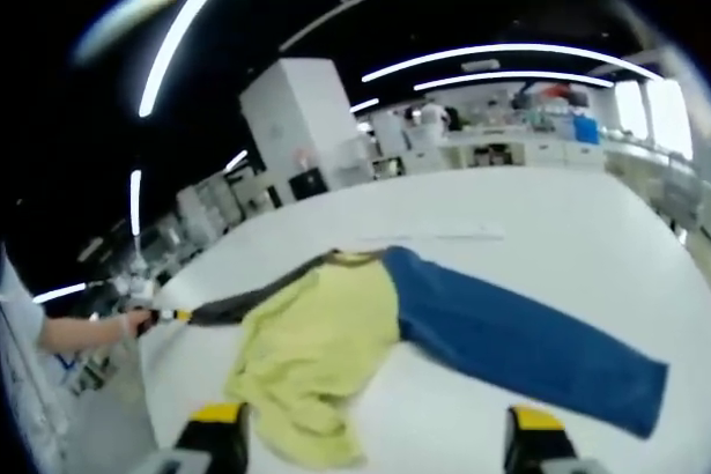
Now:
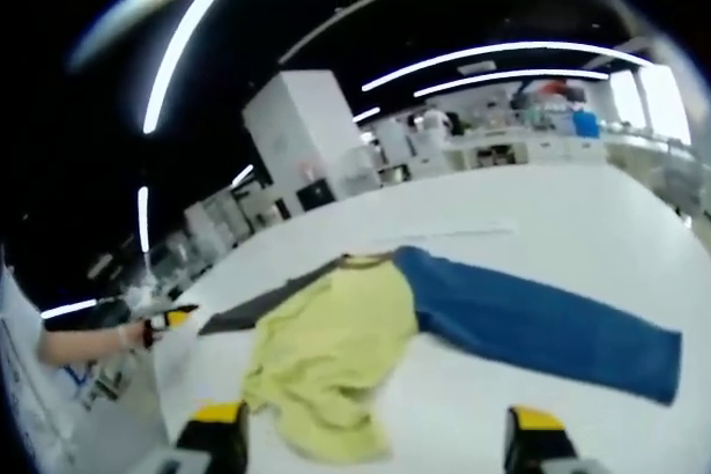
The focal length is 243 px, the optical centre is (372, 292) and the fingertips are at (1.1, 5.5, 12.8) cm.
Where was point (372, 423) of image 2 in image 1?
[348, 430]
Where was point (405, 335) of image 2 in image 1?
[386, 343]
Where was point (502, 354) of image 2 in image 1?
[482, 371]
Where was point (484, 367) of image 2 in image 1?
[464, 383]
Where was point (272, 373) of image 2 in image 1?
[254, 373]
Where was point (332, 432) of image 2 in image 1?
[309, 438]
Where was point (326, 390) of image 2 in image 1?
[306, 394]
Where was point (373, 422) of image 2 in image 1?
[349, 429]
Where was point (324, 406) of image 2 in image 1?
[303, 410]
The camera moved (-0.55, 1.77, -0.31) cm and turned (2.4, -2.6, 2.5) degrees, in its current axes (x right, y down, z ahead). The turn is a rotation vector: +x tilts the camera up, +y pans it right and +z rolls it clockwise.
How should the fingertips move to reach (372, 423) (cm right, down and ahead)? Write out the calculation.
Match in image 1: (348, 430)
Lens distortion: too large to triangulate
Estimated depth ≈ 18.6 cm
Right of the camera ≈ 0.0 cm
Down from the camera ≈ 11.1 cm
From the fingertips = (right, down, depth) - fingertips = (0.0, 11.1, 18.6) - (1.1, 5.5, 12.8) = (-1.1, 5.6, 5.8) cm
Is that point where the fingertips would close? no
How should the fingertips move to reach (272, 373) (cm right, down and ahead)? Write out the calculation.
Match in image 1: (254, 373)
Lens distortion: too large to triangulate
Estimated depth ≈ 25.2 cm
Right of the camera ≈ -11.5 cm
Down from the camera ≈ 9.4 cm
From the fingertips = (right, down, depth) - fingertips = (-11.5, 9.4, 25.2) - (1.1, 5.5, 12.8) = (-12.6, 3.9, 12.4) cm
Is that point where the fingertips would close? no
